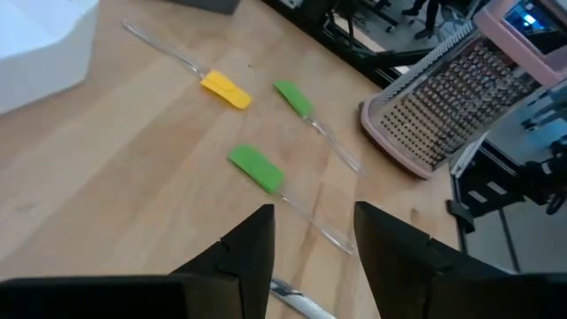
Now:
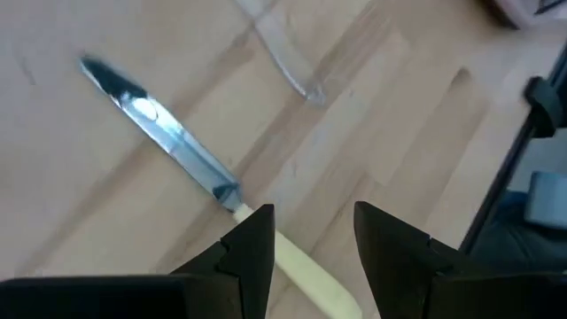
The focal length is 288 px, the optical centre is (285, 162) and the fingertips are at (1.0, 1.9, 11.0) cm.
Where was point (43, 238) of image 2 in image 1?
out of view
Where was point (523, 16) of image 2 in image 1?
[425, 174]
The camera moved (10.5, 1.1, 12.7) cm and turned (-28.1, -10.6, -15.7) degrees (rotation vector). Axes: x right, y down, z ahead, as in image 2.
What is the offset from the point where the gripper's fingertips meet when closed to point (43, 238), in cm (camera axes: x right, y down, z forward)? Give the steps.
In image 1: out of view, so can't triangulate
Depth ≈ 13.1 cm
Right of the camera ≈ -11.2 cm
Down from the camera ≈ 3.5 cm
Offset = (right, down, depth) - fingertips = (-11.2, 3.5, 13.1) - (1.0, 1.9, 11.0) = (-12.2, 1.6, 2.1) cm
Would the fingertips close on that exact spot? no
